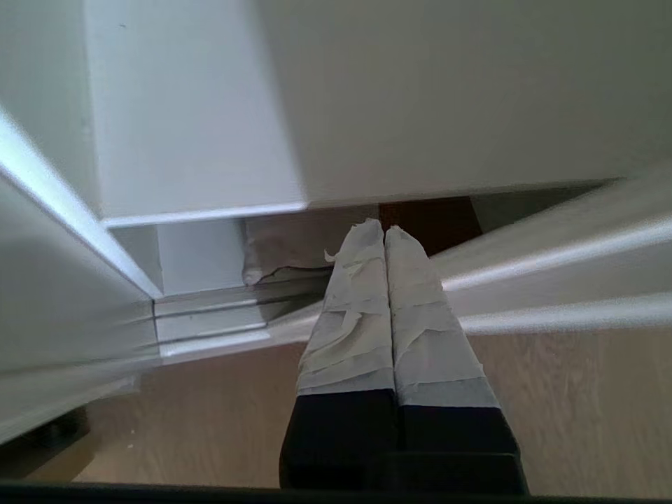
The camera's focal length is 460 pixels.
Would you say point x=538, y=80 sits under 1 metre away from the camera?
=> Yes
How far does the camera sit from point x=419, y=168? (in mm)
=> 366 millimetres
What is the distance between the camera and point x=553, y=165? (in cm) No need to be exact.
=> 41 centimetres
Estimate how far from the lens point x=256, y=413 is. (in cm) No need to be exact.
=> 82 centimetres
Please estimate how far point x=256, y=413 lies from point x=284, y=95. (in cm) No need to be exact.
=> 64 centimetres
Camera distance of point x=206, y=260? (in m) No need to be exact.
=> 0.78 metres
